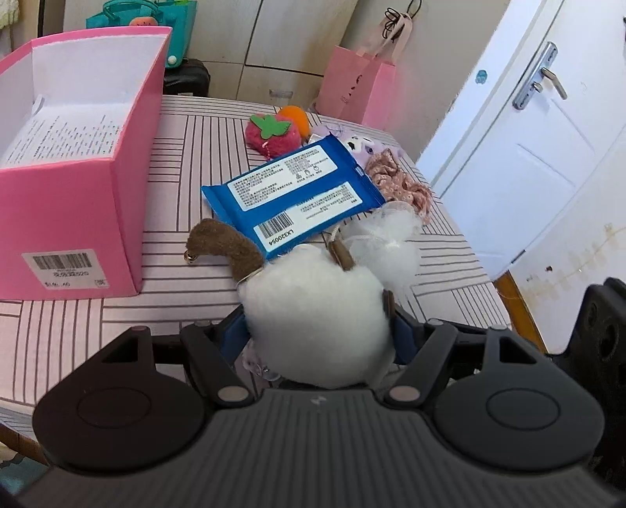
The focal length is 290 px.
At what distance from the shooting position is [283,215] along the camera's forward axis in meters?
0.223

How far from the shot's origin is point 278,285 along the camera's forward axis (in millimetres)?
133

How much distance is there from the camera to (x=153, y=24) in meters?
0.514

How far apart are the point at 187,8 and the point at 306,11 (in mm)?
455

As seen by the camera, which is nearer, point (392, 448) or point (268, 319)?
point (392, 448)

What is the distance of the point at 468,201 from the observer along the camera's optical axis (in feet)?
2.679

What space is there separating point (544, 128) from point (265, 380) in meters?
0.941

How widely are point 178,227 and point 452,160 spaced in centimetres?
68.7

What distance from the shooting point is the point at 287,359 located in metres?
0.129

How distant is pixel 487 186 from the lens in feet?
2.548

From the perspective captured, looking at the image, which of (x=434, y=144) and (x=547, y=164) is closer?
(x=434, y=144)

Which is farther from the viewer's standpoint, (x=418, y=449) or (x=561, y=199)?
(x=561, y=199)

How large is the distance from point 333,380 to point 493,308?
0.839ft

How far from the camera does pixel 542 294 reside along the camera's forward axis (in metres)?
1.141

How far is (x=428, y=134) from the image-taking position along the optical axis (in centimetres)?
63.1

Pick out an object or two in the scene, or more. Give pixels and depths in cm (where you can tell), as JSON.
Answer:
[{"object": "floral pink scrunchie", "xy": [403, 184], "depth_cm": 33.1}, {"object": "white mesh bath puff", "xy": [391, 242]}, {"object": "open pink cardboard box", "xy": [78, 188], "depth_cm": 8.9}, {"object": "blue wet-wipe packet", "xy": [290, 195], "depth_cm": 23.1}, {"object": "red felt strawberry", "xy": [272, 133], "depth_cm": 29.5}]

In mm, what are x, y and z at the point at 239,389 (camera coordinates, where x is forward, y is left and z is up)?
(62, 19, -36)

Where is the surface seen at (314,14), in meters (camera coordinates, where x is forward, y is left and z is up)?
(0.821, 0.007, 0.822)
